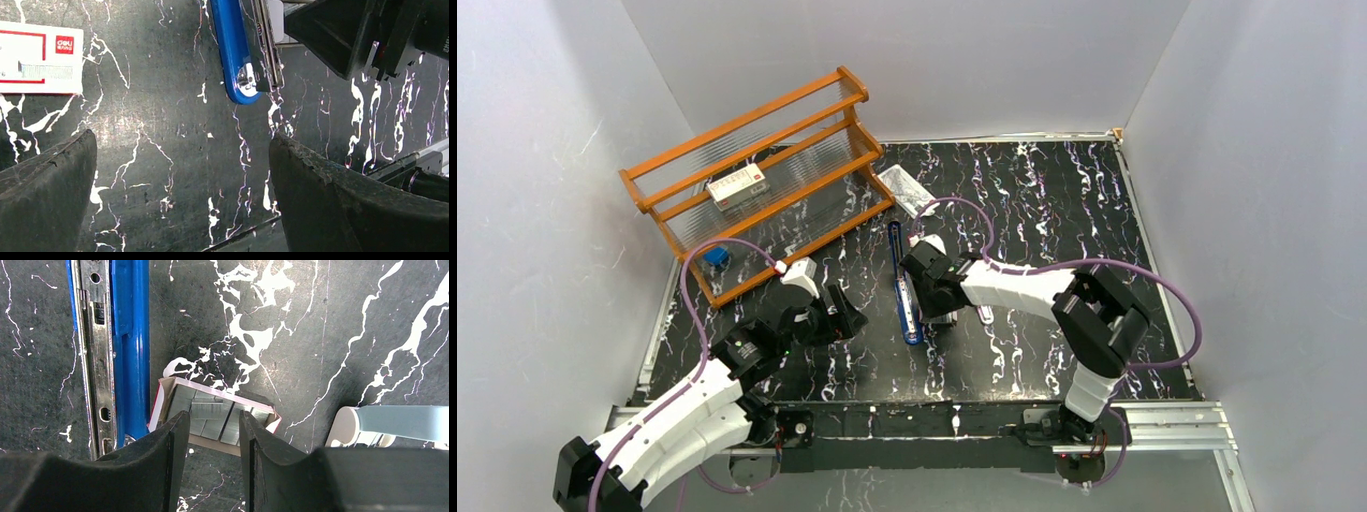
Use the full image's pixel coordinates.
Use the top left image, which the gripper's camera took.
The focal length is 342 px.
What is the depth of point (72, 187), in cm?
11.9
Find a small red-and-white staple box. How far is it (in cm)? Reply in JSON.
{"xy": [9, 54], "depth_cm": 17.3}
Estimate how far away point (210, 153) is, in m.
0.27
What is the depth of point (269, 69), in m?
0.25
